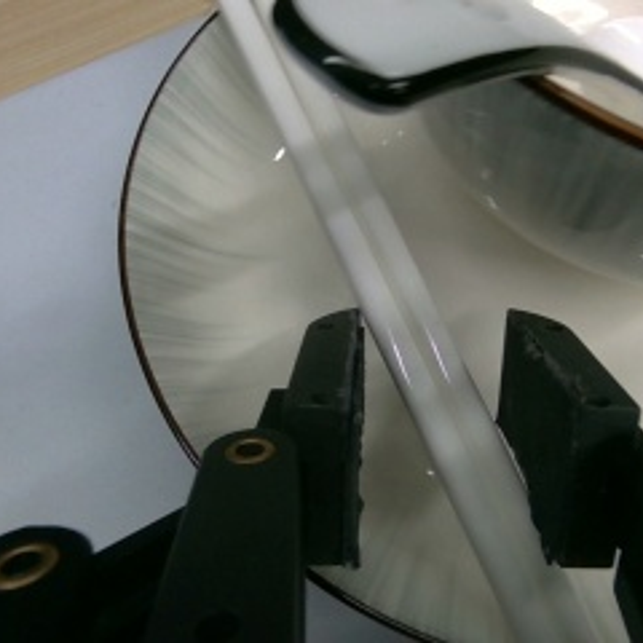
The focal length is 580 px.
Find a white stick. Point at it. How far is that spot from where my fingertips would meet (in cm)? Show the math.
Where the fingertips would meet: at (436, 355), depth ≈ 11.2 cm
White stick: at (547, 617), depth ≈ 7.6 cm
Ahead = object depth − fingertip depth = 7.6 − 11.2 = -3.6 cm
Right of the fingertips ≈ 1.1 cm
Down from the fingertips ≈ 3.2 cm
Total distance = √(ahead² + right² + down²) = √((-3.6)² + 1.1² + 3.2²) = 4.9 cm
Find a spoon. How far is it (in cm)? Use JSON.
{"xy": [400, 49], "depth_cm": 5.0}
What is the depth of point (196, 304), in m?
0.121
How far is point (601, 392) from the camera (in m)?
0.072
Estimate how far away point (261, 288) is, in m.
0.132
